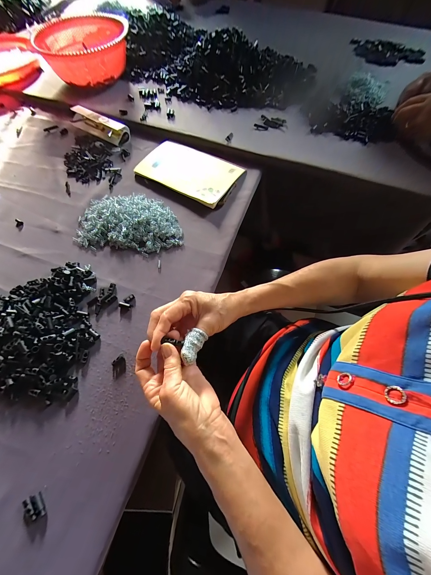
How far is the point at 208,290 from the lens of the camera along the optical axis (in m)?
0.36

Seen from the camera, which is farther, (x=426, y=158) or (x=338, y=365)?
(x=426, y=158)

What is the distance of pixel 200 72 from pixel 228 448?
32.23 inches

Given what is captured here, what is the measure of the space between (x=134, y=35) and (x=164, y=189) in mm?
575

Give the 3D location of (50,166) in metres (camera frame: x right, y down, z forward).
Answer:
(-0.388, -0.283, 0.495)

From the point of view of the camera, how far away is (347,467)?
168mm

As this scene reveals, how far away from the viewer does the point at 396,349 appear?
0.20 metres

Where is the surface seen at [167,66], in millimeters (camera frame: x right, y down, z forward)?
(-145, -660, 642)

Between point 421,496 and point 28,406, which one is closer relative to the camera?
point 421,496

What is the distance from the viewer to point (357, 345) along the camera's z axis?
224 millimetres

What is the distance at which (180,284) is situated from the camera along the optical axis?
0.37 meters

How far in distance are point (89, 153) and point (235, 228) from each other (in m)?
0.40

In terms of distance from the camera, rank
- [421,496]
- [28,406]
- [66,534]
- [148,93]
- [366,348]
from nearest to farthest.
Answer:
[421,496], [366,348], [66,534], [28,406], [148,93]

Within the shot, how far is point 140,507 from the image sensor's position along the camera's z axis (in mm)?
502

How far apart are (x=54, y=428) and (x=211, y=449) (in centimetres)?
22.2

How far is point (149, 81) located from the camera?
2.034 feet

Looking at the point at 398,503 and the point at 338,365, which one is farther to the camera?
the point at 338,365

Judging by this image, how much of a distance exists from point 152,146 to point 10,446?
62.4 centimetres

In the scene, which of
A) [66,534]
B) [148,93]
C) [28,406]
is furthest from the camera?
[148,93]

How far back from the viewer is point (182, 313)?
264 millimetres

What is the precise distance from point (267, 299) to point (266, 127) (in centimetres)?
47.6

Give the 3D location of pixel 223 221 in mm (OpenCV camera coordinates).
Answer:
(15, -130, 424)

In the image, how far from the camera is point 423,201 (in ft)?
1.45
